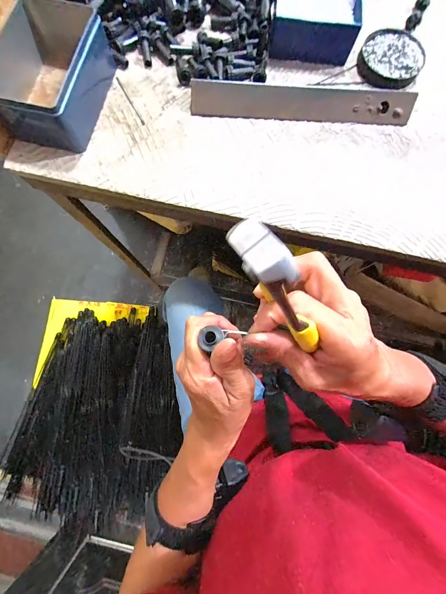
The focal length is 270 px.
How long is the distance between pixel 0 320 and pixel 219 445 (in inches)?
49.03

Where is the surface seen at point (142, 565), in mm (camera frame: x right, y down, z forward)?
(-79, 262, 259)

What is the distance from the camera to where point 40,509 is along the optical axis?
0.90 m

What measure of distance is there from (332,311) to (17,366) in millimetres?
1267

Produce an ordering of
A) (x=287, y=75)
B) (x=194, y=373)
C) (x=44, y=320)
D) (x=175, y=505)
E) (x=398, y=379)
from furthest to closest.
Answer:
(x=44, y=320)
(x=287, y=75)
(x=175, y=505)
(x=398, y=379)
(x=194, y=373)

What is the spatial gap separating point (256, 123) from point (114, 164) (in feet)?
0.63

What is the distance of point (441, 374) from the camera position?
236 mm

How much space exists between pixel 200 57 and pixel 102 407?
3.097 ft

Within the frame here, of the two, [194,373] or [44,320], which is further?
[44,320]

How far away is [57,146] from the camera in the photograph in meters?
0.34

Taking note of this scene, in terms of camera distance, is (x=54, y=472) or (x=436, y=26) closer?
(x=436, y=26)

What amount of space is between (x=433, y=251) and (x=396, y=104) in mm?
196

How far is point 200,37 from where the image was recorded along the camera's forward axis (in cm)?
35.5

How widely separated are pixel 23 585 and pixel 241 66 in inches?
51.60

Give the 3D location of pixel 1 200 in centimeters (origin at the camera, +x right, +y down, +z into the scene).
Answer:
(-92.1, -40.1, 110.6)

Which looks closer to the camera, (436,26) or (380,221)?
(380,221)

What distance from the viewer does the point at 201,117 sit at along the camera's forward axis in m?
0.35

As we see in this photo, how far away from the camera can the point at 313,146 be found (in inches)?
13.57

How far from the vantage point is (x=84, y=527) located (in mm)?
825

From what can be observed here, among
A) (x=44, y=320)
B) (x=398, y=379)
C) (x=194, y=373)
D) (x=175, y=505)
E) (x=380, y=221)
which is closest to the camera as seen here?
(x=194, y=373)

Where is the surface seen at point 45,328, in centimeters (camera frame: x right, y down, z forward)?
(-71.4, 12.5, 106.7)

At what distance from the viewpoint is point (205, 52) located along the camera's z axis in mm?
354

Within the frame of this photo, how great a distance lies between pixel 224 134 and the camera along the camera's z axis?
1.136 ft
